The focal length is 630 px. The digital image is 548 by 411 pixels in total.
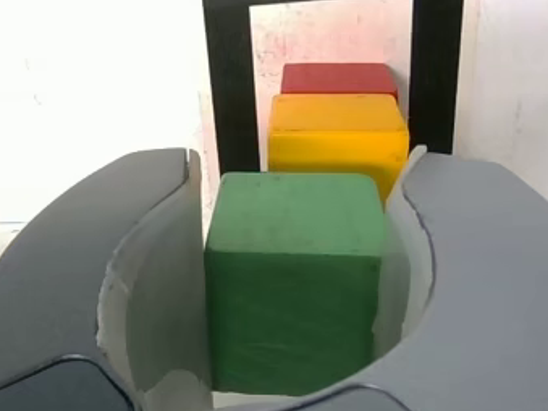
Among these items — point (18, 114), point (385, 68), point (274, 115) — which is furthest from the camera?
point (18, 114)

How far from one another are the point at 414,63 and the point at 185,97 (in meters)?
0.093

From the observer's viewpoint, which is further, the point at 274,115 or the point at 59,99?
the point at 59,99

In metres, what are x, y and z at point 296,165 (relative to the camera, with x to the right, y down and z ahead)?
(0.006, -0.011, 0.186)

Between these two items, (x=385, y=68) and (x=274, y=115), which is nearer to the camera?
(x=274, y=115)

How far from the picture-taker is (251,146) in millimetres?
273

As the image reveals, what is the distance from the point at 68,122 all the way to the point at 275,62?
94 millimetres

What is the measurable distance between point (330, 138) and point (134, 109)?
11.4 cm

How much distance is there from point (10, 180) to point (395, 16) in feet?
0.600

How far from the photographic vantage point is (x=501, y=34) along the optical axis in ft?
0.819

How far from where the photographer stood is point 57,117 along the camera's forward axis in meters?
0.270

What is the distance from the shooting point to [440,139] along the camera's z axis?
269mm

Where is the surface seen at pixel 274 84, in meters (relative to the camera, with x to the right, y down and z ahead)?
(-0.001, -0.049, 0.261)

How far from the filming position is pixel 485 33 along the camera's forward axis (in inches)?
9.82

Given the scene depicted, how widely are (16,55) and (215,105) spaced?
0.287 feet

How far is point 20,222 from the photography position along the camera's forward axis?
0.295m

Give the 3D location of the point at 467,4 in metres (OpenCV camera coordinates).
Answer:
(0.071, -0.075, 0.245)

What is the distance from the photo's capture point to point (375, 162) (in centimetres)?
18.3

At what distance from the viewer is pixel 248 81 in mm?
260

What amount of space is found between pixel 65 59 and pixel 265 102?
0.086 meters

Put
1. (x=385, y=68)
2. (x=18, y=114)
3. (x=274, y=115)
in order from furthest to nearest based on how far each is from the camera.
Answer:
1. (x=18, y=114)
2. (x=385, y=68)
3. (x=274, y=115)

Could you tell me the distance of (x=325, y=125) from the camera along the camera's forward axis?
189 millimetres
